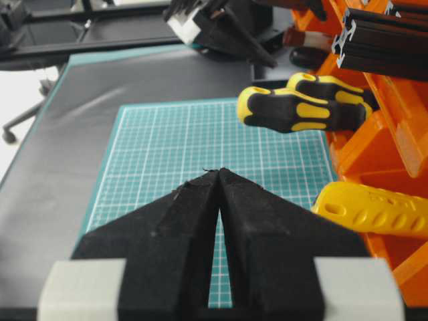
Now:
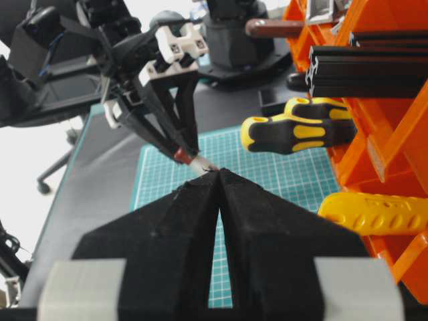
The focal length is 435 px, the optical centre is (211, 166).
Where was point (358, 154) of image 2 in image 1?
[364, 143]
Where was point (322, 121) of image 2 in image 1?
[327, 102]
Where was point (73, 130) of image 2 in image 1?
[47, 81]
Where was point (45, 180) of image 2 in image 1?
[11, 129]
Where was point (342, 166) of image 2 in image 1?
[342, 154]
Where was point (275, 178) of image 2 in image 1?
[258, 158]
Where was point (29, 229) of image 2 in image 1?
out of view
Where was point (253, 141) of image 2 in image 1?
[250, 113]
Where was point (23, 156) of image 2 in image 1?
out of view
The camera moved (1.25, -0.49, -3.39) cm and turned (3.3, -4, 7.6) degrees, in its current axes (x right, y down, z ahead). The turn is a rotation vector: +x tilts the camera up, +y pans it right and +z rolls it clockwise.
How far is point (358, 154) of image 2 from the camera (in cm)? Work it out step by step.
Match in image 1: (364, 143)
Lens distortion: small
With the camera's turn undone = (364, 143) rotated by (-3.3, 4, -7.6) degrees = (396, 145)
Disparity in x = 396 - 358 = 38 px
Pixels from centre = 396 - 211 = 185 px
Depth = (focal length × move right - pixels from centre × move ahead) / disparity = (435 × 1.25 - 185 × (-3.39)) / 38 = (543.75 - (-627.15)) / 38 = 1170.9 / 38 = 30.8 cm
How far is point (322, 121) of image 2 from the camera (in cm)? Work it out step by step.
Match in image 1: (327, 102)
Lens distortion: small
With the camera's turn undone = (327, 102) rotated by (-3.3, 4, -7.6) degrees = (351, 109)
Disparity in x = 351 - 322 = 29 px
Pixels from centre = 351 - 211 = 140 px
Depth = (focal length × move right - pixels from centre × move ahead) / disparity = (435 × 1.25 - 140 × (-3.39)) / 29 = (543.75 - (-474.6)) / 29 = 1018.35 / 29 = 35.1 cm
